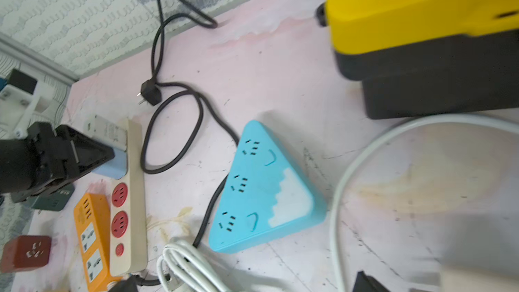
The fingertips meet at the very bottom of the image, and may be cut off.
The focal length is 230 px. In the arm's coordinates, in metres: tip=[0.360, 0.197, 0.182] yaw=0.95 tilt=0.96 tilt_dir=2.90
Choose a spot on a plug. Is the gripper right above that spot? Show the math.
Plug: pixel (150, 91)
Where the gripper would land: (323, 276)
Error right in the image ≈ -0.259 m
Error up in the image ≈ 0.276 m
Image right, in the arm's axes = (cos(yaw), sin(yaw)) = (cos(0.95), sin(0.95)) = (0.582, 0.813)
Image up, in the arm's axes = (-sin(yaw), cos(yaw)) = (-0.813, 0.582)
Move = error right × image right + error up × image up = -0.259 × (0.582, 0.813) + 0.276 × (-0.813, 0.582) = (-0.375, -0.050) m
Goal = tip + move = (0.360, 0.197) + (-0.375, -0.050) = (-0.015, 0.147) m
Distance to move = √((-0.375)² + (-0.050)²) = 0.378 m
Lined up (within 0.02 m)? 0.378 ≥ 0.02, so no
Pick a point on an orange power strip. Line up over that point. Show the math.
Orange power strip: pixel (92, 209)
Where the gripper would land: (323, 276)
Error right in the image ≈ -0.368 m
Error up in the image ≈ 0.090 m
Image right, in the arm's axes = (cos(yaw), sin(yaw)) = (cos(0.95), sin(0.95)) = (0.582, 0.813)
Image up, in the arm's axes = (-sin(yaw), cos(yaw)) = (-0.813, 0.582)
Move = error right × image right + error up × image up = -0.368 × (0.582, 0.813) + 0.090 × (-0.813, 0.582) = (-0.287, -0.247) m
Goal = tip + move = (0.360, 0.197) + (-0.287, -0.247) = (0.073, -0.050) m
Distance to move = √((-0.287)² + (-0.247)²) = 0.379 m
Lined up to begin with (within 0.02 m)? 0.379 ≥ 0.02, so no
